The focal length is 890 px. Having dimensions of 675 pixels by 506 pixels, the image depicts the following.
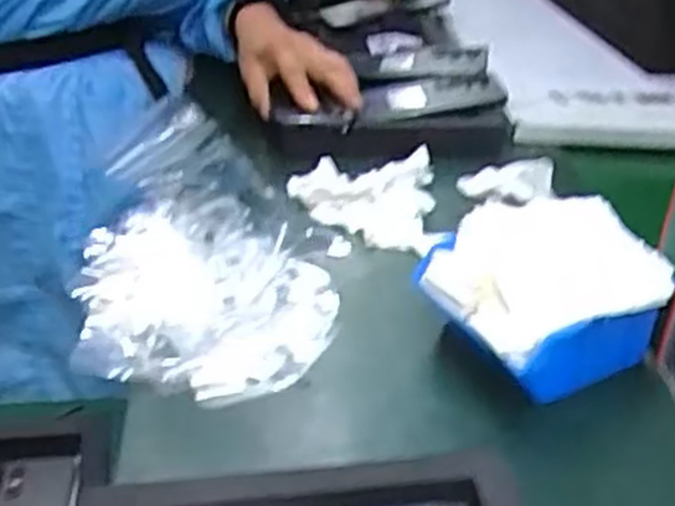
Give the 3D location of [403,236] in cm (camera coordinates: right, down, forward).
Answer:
(5.6, -1.4, 73.9)

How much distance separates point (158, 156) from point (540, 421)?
1.071ft

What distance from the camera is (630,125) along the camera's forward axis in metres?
0.98

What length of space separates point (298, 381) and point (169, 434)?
0.09 metres

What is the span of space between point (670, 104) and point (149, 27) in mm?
617

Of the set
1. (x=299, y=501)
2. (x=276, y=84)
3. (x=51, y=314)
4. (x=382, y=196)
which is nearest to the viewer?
(x=299, y=501)

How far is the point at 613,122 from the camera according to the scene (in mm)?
982

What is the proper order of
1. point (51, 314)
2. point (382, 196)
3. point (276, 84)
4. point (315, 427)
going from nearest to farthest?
point (315, 427) < point (382, 196) < point (276, 84) < point (51, 314)

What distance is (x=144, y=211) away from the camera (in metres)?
0.69

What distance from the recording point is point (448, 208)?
2.595ft

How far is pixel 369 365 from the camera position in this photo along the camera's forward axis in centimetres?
59.1

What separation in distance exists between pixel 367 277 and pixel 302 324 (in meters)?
0.09

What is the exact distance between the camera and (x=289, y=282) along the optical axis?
2.163 feet

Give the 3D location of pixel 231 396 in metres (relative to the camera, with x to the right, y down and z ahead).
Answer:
(-0.066, 0.090, 0.559)

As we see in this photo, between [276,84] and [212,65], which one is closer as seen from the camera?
[276,84]

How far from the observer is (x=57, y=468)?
66.8 centimetres

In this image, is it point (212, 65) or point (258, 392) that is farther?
point (212, 65)

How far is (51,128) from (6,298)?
203mm

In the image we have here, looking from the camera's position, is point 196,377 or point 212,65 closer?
point 196,377

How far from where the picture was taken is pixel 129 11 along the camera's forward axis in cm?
106.1

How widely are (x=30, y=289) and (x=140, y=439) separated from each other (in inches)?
21.36

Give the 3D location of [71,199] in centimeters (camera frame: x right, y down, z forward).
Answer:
(-28.9, -5.8, 100.6)

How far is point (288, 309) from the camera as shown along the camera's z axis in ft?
2.09
